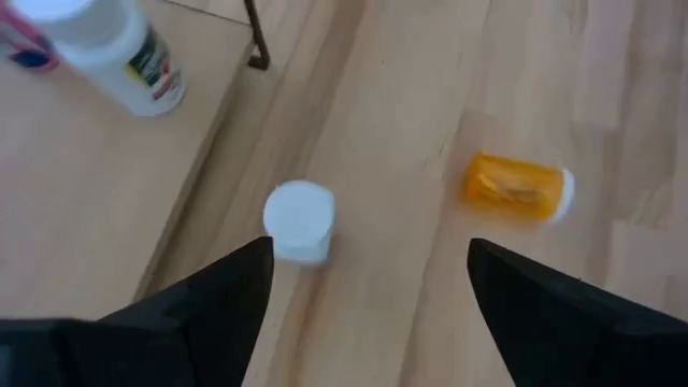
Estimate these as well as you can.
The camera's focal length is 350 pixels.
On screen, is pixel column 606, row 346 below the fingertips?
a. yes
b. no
a
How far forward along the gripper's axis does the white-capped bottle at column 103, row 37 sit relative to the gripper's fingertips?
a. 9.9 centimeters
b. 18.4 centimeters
a
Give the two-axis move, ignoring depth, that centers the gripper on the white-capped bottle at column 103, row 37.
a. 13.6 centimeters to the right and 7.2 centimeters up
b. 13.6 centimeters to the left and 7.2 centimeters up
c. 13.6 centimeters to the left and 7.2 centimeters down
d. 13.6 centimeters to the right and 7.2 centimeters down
b
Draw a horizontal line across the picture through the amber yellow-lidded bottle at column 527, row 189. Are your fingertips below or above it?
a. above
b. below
b
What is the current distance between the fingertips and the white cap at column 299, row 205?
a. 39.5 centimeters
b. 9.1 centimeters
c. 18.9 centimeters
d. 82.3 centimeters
b
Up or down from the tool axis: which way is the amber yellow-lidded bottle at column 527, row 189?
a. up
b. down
b
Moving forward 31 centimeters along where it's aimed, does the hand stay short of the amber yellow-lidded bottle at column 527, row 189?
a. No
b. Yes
a
